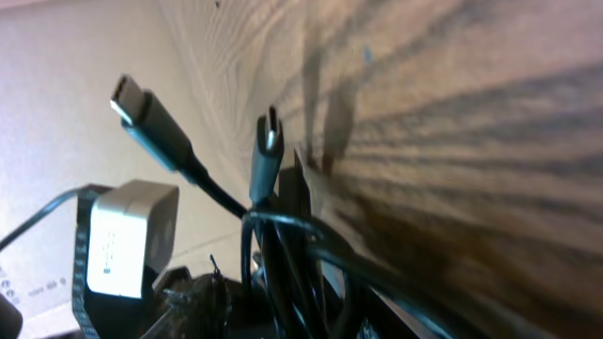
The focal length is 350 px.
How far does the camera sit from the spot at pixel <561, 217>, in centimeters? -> 4.4 centimeters.
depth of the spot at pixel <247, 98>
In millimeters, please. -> 196 millimeters.
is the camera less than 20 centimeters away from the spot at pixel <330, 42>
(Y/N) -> Y.
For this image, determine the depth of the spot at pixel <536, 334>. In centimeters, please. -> 5.6 centimeters.
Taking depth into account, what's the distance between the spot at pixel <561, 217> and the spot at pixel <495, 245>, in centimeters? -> 1.4 centimeters.
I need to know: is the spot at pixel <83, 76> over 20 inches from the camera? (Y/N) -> Y.
